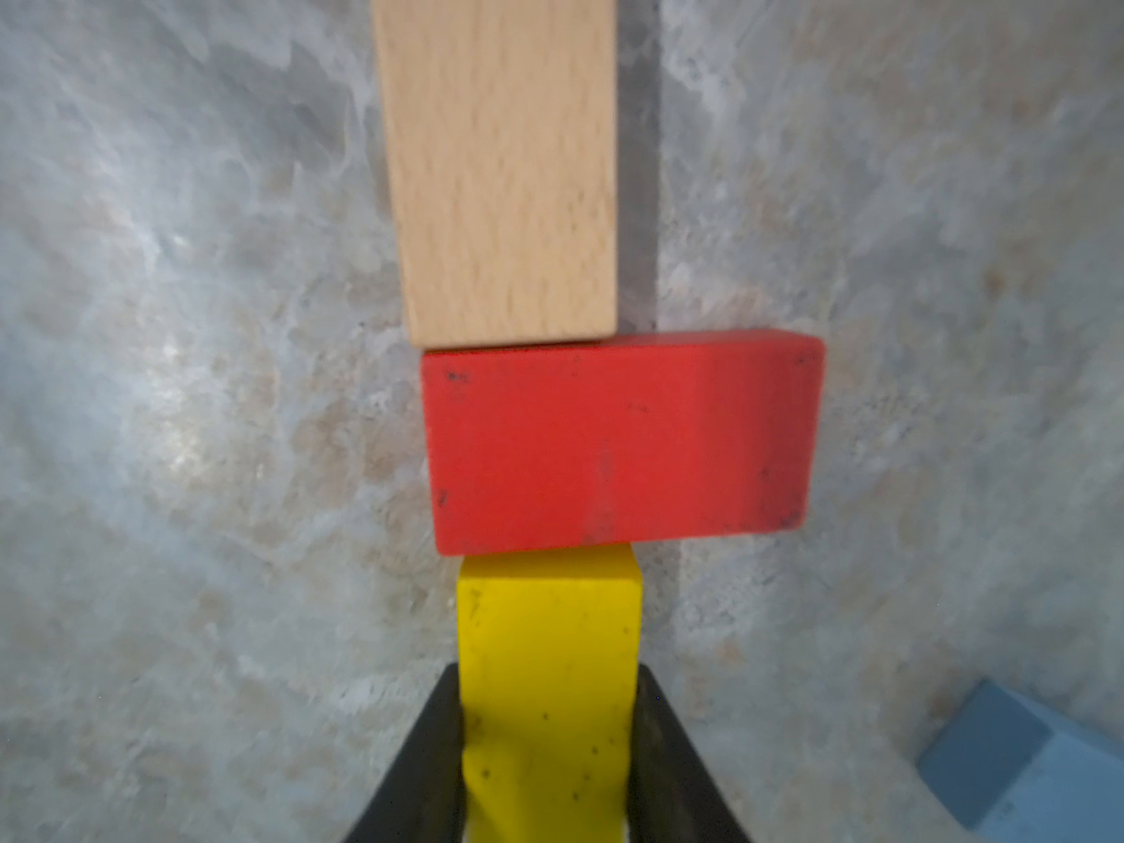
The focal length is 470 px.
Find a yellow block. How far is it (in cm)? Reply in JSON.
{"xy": [551, 607], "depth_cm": 7.6}
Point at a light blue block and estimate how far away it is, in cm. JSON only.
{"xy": [1033, 780], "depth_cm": 10.4}
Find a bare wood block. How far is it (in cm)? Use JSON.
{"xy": [494, 72], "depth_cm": 5.9}
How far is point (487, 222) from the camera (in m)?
0.063
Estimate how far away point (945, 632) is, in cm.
11.1
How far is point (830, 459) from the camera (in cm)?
9.5
